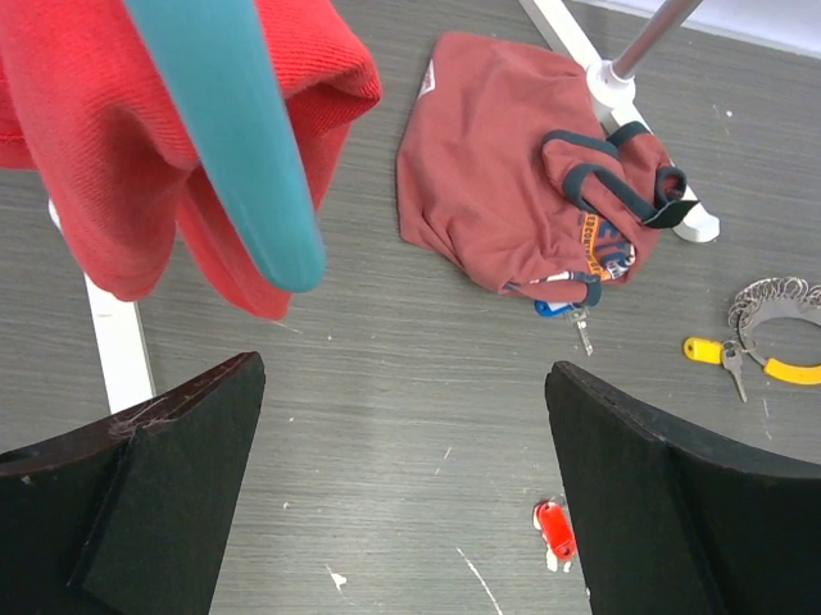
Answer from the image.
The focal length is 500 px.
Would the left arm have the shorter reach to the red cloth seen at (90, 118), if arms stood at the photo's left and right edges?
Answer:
yes
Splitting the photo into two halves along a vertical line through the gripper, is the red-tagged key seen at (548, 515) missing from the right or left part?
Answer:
left
